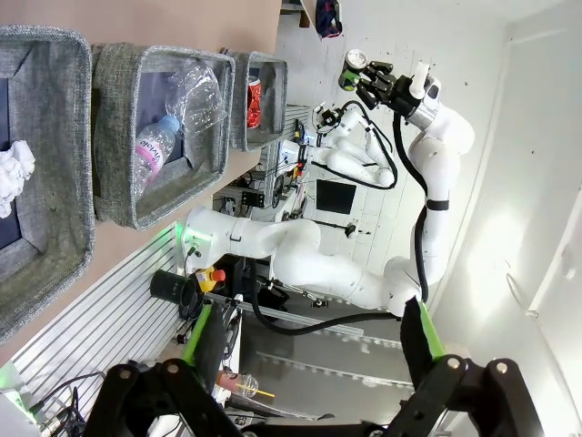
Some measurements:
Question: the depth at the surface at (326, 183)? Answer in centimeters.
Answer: 304.3 centimeters

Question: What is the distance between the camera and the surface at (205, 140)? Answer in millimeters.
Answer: 585 millimeters

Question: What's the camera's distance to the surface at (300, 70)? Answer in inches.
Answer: 136.4 inches

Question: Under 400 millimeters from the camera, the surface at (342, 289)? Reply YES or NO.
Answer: NO

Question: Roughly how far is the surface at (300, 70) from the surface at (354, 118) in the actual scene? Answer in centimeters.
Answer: 201.9 centimeters

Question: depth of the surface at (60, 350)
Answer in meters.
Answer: 0.485 meters

